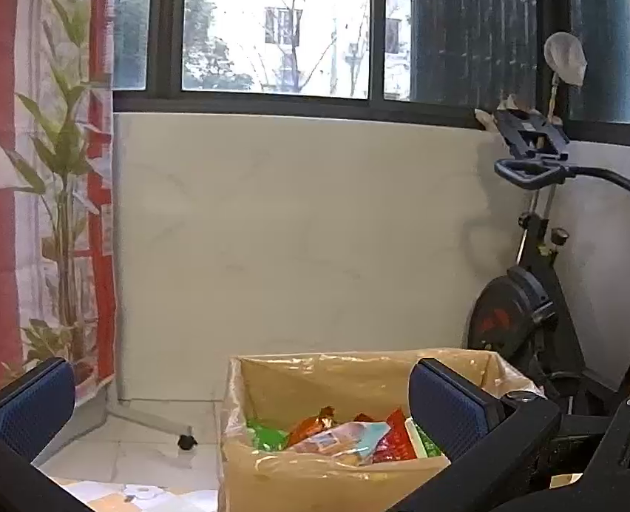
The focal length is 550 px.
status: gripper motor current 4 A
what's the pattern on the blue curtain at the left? it's red and white, with green plants
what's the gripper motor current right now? the gripper motor current is 4 A.
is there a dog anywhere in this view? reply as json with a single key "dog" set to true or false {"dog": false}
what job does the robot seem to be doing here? picking packets from a box, or putting them in
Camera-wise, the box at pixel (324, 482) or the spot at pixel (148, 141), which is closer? The box at pixel (324, 482).
